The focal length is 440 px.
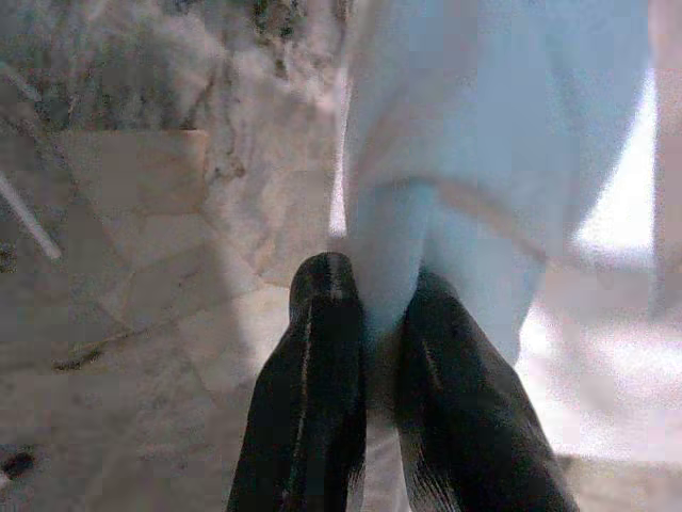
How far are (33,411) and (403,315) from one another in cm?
90.1

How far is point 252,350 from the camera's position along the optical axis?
731mm

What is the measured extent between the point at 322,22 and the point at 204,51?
0.280 meters

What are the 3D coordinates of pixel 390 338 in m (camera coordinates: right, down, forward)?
(0.008, 0.014, 0.070)

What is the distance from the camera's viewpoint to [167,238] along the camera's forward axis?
812 millimetres

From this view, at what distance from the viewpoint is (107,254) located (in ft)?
2.658

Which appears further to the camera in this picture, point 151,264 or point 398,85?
point 151,264

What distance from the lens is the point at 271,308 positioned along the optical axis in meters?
0.758

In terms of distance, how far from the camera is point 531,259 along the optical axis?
10.2 centimetres

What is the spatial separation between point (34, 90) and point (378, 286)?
1.116 meters

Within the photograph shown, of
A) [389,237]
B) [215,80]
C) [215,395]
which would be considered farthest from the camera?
[215,80]

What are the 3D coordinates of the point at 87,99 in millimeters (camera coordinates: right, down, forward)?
(-541, -327, 906)

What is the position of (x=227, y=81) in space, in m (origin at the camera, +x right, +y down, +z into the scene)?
(-0.248, -0.372, 0.924)

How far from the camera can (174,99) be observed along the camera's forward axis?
35.67 inches

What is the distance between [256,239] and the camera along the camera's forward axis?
0.802 meters

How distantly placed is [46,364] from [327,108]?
0.723 m

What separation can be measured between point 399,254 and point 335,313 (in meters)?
0.014

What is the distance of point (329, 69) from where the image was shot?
0.937 metres

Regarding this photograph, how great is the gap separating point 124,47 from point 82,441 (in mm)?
822

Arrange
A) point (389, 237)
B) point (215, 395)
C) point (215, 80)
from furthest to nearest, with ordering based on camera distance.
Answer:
point (215, 80) > point (215, 395) > point (389, 237)

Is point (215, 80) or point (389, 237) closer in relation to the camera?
point (389, 237)

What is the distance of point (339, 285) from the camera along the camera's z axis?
0.072 metres
